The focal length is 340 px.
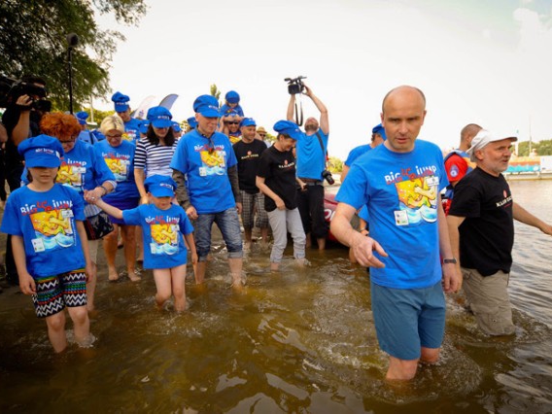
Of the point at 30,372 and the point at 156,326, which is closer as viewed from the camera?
the point at 30,372

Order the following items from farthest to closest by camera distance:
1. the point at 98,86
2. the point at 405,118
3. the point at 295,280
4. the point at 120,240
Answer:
the point at 98,86
the point at 120,240
the point at 295,280
the point at 405,118

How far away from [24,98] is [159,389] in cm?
349

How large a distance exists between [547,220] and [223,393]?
11.6 meters

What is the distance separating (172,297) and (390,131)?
3.40 meters

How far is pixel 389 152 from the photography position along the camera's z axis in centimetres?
234

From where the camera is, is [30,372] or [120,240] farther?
[120,240]

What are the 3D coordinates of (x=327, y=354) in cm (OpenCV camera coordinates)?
(46, 132, 304)

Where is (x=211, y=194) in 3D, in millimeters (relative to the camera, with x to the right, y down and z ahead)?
(-844, -159, 4376)

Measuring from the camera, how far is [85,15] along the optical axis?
478 inches

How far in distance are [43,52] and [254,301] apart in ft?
40.6

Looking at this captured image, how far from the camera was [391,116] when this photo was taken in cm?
219

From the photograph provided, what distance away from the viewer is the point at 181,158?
13.8 feet

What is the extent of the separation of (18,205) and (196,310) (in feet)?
6.78

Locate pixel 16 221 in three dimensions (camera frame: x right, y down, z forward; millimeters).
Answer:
(-2160, 117, 2761)

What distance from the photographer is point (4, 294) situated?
439 cm

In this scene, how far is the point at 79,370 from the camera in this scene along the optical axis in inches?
109

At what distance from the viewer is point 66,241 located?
2.95m

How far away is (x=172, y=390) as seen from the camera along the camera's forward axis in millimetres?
2518

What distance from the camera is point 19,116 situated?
3.93 meters

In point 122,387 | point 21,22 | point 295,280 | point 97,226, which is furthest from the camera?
point 21,22

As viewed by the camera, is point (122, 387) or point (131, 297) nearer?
point (122, 387)

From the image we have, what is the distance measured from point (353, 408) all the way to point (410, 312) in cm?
78
